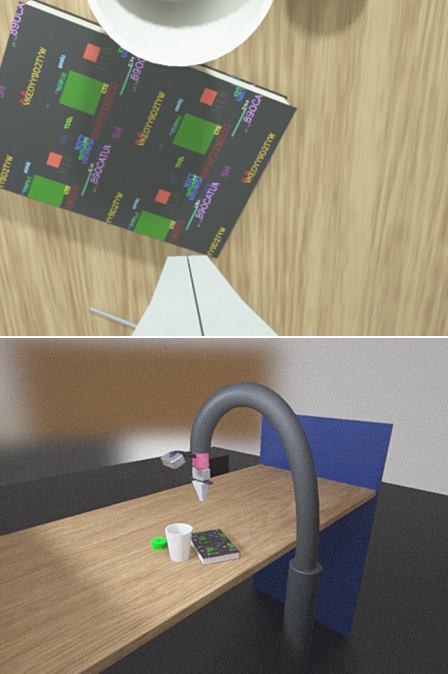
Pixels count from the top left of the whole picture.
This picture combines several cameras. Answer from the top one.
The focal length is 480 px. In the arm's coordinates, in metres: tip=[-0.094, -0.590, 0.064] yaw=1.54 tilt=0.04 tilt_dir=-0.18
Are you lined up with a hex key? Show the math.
Hex key: at (112, 317)
Going straight down, the gripper lands at: (170, 116)
Error right in the picture: about -0.046 m
Error up in the picture: about -0.171 m
Picture right, in the arm's axes = (cos(yaw), sin(yaw)) = (cos(1.54), sin(1.54)) = (0.031, 1.000)
Picture up, in the arm's axes = (-sin(yaw), cos(yaw)) = (-1.000, 0.031)
Move = error right * picture right + error up * picture up = -0.046 * (0.031, 1.000) + (-0.171) * (-1.000, 0.031) = (0.170, -0.051) m
Goal = tip + move = (-0.094, -0.590) + (0.170, -0.051) = (0.076, -0.641) m
Length of the move = sqrt(0.170^2 + (-0.051)^2) = 0.177 m
Lined up (within 0.02 m)? 0.177 >= 0.02, so no
